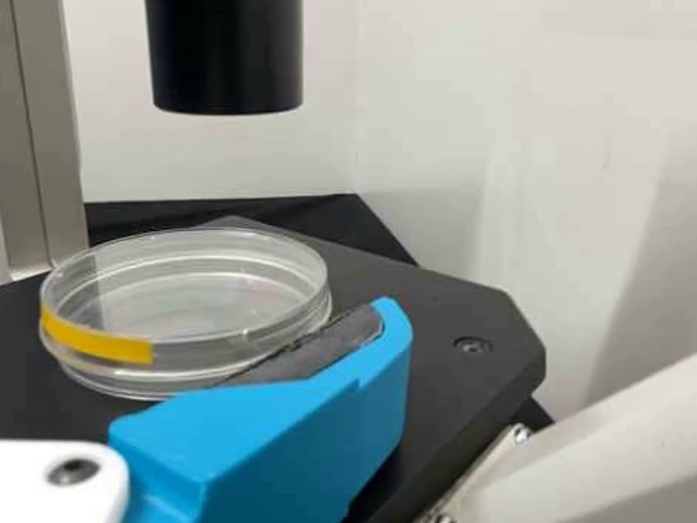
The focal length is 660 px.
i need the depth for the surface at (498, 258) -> about 58.5 cm
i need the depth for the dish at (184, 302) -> about 21.9 cm
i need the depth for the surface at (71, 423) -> about 16.7 cm
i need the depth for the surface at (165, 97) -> about 18.7 cm
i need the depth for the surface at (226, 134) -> about 86.3 cm
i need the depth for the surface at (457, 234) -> about 65.4 cm
